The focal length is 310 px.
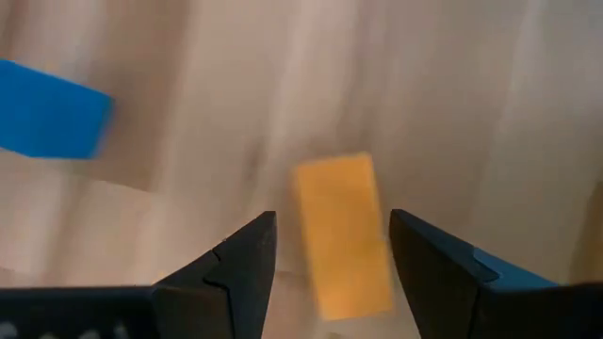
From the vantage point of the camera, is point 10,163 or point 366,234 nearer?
point 366,234

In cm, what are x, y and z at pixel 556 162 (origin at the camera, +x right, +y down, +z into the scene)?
(10.7, -0.4, 12.9)

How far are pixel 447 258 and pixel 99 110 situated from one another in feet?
0.455

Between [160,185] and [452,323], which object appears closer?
[452,323]

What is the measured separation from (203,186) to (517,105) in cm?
13.9

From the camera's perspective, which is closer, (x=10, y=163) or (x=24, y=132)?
(x=24, y=132)

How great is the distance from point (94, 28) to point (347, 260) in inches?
5.72

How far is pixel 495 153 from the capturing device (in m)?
0.129

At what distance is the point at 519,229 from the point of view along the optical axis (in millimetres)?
130

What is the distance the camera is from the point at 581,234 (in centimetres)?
13.0

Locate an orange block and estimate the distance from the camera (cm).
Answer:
(344, 236), 11.5 cm

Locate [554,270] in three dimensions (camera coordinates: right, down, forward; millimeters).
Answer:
(107, 43, 130)

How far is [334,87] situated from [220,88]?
0.049 meters

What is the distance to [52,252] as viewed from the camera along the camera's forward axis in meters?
0.136

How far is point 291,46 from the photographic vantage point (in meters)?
0.130

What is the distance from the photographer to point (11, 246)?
0.137 metres

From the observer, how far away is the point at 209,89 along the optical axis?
0.131 meters

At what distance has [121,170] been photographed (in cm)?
13.4
